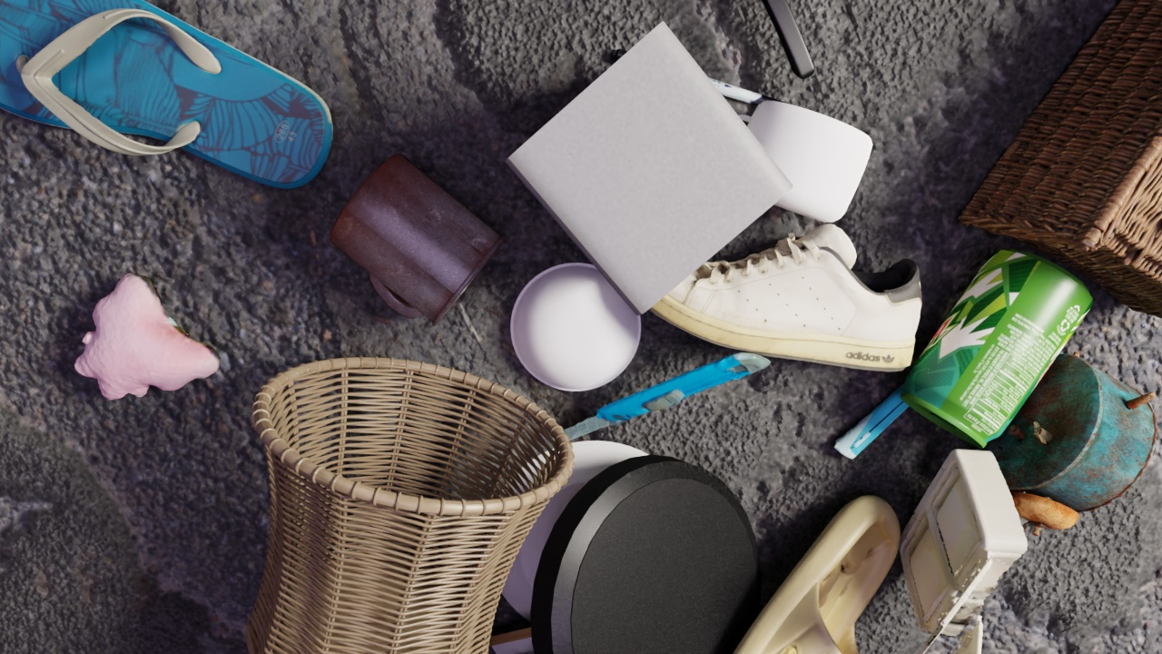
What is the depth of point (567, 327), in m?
0.66
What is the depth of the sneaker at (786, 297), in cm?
65.4
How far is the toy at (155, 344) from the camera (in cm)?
67.2
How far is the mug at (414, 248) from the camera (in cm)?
65.2
